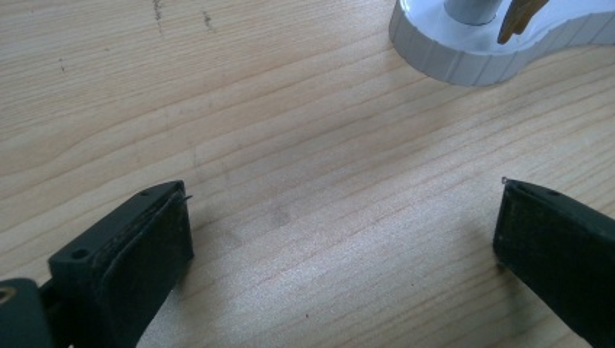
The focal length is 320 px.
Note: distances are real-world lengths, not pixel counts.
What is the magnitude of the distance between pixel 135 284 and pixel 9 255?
0.063 meters

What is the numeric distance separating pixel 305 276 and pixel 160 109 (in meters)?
0.081

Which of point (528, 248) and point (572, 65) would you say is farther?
point (572, 65)

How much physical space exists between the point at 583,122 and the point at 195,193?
0.140 metres

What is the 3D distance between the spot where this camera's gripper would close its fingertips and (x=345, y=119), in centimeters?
2.8

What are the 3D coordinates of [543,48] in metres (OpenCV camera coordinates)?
(0.092, -0.049, 0.122)

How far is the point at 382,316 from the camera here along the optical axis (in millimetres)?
86

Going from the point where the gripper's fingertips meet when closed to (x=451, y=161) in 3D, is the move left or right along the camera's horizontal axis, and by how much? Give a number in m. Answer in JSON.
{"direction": "right", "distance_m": 0.039}

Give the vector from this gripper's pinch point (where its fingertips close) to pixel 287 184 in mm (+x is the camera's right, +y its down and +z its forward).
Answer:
(-16, -4, -10)

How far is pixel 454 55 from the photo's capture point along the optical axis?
0.369 ft

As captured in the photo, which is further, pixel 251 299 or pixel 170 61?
pixel 170 61

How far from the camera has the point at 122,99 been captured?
4.72 inches

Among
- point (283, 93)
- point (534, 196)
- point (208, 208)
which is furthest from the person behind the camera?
point (283, 93)

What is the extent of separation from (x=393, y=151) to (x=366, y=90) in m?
0.028

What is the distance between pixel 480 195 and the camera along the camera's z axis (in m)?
0.101

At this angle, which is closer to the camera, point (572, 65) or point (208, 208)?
point (208, 208)

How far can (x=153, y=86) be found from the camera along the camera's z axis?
0.403ft

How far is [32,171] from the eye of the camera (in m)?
0.106

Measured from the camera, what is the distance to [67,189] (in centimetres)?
10.3

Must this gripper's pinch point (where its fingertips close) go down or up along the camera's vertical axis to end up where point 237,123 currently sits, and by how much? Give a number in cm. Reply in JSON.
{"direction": "up", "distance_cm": 2.6}

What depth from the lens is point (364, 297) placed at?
8.8 centimetres

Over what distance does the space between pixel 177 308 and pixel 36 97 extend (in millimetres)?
101

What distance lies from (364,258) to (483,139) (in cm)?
6.1

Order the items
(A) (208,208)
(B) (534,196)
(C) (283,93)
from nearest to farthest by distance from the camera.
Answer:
(B) (534,196) → (A) (208,208) → (C) (283,93)

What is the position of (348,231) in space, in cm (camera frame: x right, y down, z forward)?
(1.3, 1.7, 9.6)

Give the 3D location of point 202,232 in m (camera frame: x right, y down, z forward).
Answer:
(-0.032, 0.018, 0.097)

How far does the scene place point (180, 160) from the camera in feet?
0.354
